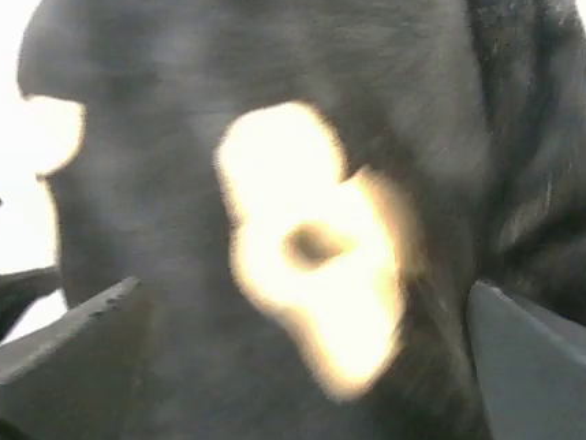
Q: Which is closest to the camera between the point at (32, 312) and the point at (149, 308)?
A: The point at (149, 308).
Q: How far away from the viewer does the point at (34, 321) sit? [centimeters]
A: 35.6 cm.
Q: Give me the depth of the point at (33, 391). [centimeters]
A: 8.9 cm.
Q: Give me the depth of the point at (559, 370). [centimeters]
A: 9.2 cm.
